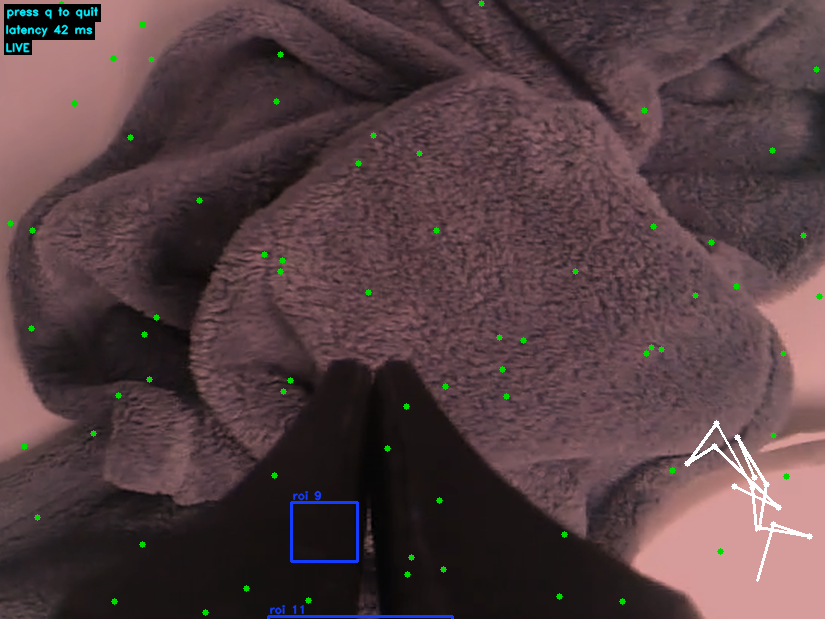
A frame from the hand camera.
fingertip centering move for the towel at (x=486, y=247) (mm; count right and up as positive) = [33, 1]
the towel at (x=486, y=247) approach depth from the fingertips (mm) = 91
